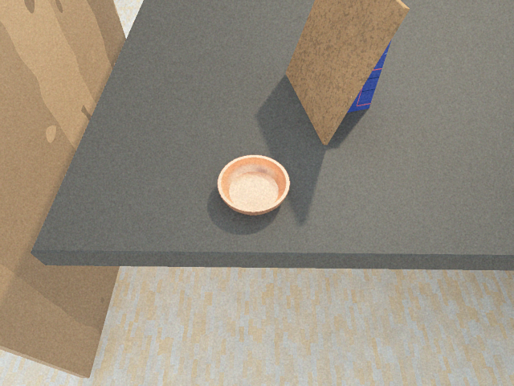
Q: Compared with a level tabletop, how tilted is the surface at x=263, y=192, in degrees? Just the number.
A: 0
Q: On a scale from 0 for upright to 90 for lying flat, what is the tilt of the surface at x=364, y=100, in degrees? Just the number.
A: 0
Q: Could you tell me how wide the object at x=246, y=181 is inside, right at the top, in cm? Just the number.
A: 6.1
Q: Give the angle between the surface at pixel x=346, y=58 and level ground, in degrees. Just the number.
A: 72
